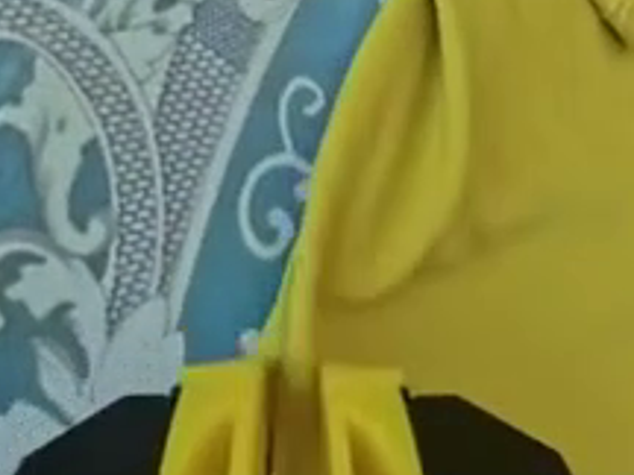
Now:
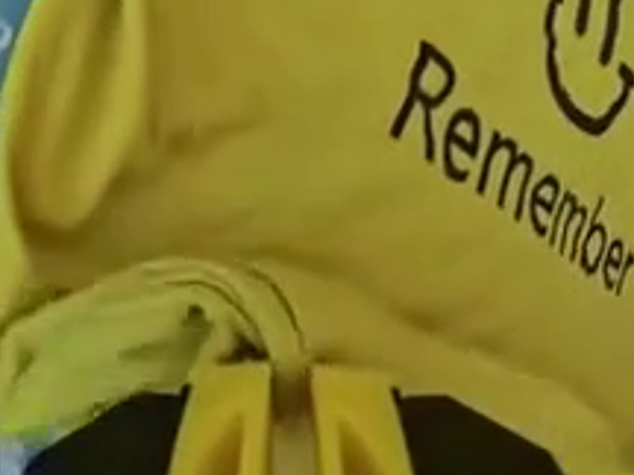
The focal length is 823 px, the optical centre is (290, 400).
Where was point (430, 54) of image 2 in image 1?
out of view
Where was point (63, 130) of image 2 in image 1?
[373, 206]
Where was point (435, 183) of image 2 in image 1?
out of view
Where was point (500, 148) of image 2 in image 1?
out of view
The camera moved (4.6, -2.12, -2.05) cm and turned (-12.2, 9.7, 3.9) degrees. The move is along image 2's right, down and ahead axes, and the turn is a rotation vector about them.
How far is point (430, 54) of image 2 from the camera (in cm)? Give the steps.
In image 1: out of view, so can't triangulate
Depth ≈ 33.9 cm
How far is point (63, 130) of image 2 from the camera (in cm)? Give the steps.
In image 1: (373, 206)
Lens distortion: too large to triangulate
Depth ≈ 22.2 cm
